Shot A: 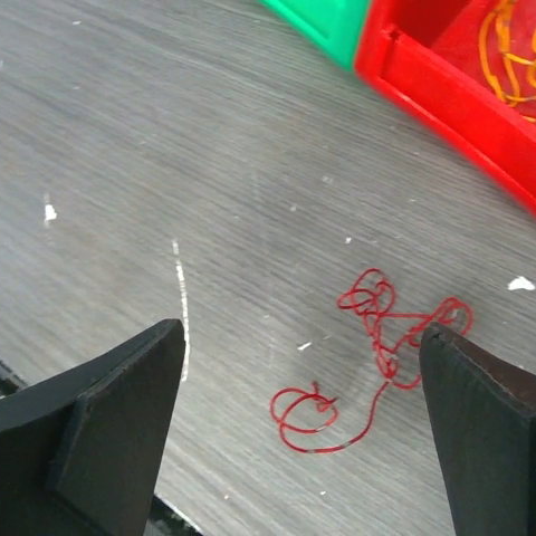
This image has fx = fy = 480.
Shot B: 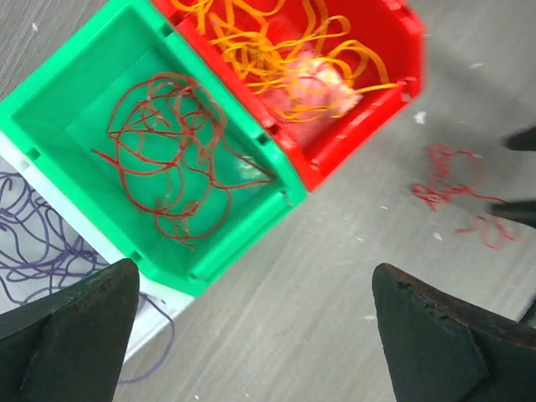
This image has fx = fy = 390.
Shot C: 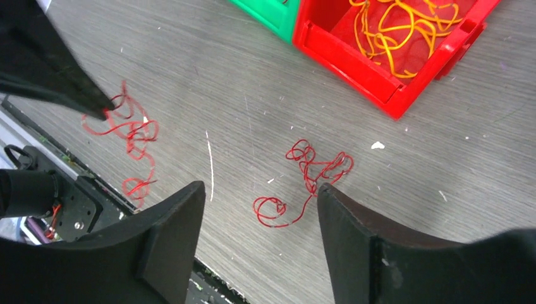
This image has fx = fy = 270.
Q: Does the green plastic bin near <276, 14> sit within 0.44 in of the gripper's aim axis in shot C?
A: No
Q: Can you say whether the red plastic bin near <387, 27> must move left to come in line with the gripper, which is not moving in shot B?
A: Yes
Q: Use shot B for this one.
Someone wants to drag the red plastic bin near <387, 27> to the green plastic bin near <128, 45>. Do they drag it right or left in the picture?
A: Left
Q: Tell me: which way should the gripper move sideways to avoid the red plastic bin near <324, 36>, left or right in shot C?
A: Left
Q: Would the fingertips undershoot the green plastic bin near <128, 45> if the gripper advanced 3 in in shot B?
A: Yes
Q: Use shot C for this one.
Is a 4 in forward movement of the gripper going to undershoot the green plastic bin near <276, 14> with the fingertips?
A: Yes
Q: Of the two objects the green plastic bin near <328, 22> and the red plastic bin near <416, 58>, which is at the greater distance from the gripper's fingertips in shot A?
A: The green plastic bin
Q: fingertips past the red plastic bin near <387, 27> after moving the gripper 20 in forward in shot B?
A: Yes
